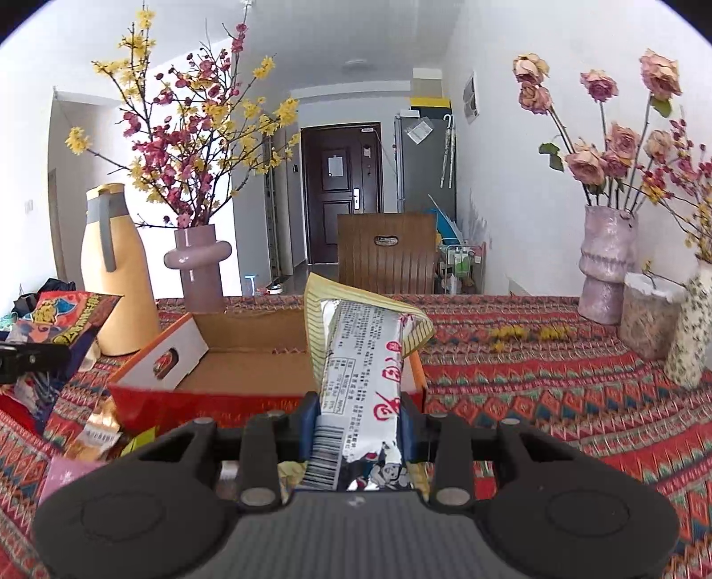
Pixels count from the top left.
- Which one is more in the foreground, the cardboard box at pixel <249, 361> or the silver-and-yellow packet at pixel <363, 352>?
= silver-and-yellow packet
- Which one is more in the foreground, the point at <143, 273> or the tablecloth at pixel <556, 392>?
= tablecloth at pixel <556, 392>
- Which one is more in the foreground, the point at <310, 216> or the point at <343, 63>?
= point at <343, 63>
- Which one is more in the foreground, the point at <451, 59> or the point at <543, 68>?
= point at <543, 68>
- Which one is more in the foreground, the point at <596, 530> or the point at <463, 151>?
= point at <596, 530>
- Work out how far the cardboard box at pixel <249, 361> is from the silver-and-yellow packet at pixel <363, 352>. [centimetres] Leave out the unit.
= 38.1
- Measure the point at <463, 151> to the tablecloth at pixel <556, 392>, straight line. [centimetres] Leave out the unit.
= 262.6
